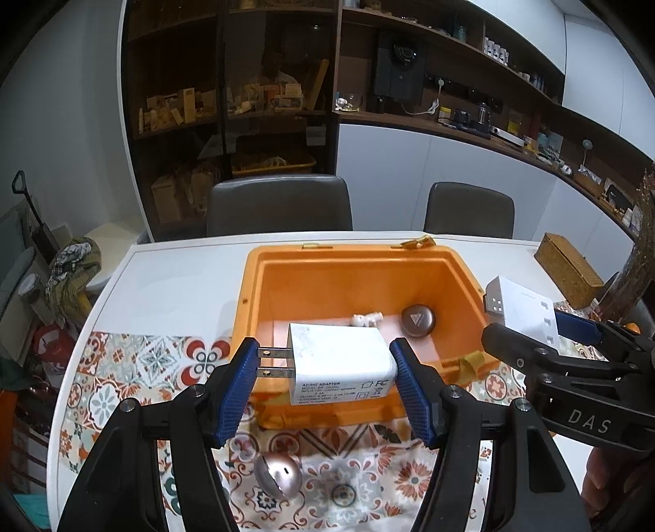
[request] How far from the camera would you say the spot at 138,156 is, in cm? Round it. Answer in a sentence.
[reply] The distance between the lens and the spot at 138,156 is 76 cm.
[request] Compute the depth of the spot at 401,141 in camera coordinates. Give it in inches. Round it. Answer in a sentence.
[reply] The spot at 401,141 sits 33 in from the camera.
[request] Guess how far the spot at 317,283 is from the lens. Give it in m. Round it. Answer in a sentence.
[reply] The distance from the camera to the spot at 317,283 is 0.35 m.
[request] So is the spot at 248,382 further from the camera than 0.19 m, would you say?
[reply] no
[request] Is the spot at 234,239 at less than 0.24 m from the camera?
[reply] no
